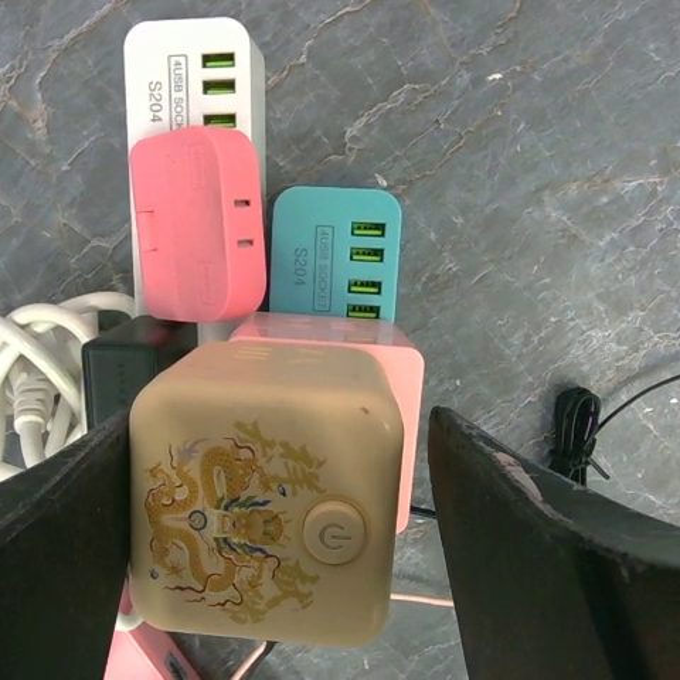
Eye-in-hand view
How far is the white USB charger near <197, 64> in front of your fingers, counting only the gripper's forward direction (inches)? 5.6 inches
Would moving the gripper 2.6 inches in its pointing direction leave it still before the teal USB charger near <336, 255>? yes
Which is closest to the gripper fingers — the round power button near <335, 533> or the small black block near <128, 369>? the round power button
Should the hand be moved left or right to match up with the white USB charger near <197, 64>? left
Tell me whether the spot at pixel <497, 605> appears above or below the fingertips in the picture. below
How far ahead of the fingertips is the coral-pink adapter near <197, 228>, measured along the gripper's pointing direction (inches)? 3.1 inches
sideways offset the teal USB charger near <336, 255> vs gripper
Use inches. right: 0.8 inches
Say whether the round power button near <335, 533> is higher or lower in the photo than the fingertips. lower
